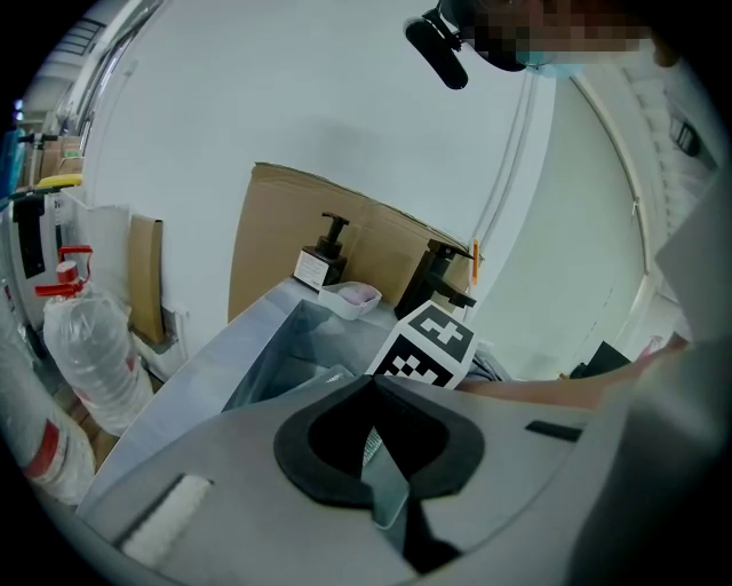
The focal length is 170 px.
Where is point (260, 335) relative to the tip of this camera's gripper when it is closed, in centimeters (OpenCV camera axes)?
(-11.9, -0.7, 5.1)

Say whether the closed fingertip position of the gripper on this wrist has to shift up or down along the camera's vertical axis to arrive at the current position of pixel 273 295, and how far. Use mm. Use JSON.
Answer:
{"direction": "up", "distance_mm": 47}

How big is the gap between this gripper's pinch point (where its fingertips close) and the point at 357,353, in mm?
208

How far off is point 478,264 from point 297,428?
0.486 meters

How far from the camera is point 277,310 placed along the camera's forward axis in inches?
8.31

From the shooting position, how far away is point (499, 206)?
0.370 m

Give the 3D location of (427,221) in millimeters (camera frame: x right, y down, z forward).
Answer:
(146, -169, 388)

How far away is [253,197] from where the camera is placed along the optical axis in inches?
13.40

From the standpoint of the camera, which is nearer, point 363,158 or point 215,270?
point 363,158

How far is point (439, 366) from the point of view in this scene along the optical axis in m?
0.111

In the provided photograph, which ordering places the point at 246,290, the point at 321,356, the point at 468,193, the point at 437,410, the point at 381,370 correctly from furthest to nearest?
1. the point at 246,290
2. the point at 468,193
3. the point at 321,356
4. the point at 381,370
5. the point at 437,410

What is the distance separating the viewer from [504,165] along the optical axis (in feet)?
1.100

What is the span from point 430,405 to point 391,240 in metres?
0.354

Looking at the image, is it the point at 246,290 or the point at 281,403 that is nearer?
the point at 281,403

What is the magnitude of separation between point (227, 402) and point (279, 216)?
0.380 metres

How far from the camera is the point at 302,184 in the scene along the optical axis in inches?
13.27

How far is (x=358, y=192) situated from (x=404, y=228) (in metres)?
0.130

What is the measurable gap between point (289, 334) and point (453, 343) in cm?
23.1

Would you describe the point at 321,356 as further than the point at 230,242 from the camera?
No

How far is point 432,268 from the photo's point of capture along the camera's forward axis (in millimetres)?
296

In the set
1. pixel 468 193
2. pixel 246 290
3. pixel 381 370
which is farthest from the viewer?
pixel 246 290

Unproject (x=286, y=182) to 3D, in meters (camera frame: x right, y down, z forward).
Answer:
(-0.183, -0.248, 0.333)

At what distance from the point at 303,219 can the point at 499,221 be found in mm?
495

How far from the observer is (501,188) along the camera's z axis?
1.165 feet

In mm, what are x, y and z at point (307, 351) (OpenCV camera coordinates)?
(-113, 114, 305)

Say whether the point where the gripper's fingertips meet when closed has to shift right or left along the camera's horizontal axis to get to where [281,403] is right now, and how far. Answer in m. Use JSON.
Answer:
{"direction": "left", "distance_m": 0.048}

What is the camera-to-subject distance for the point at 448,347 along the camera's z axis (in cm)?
11.9
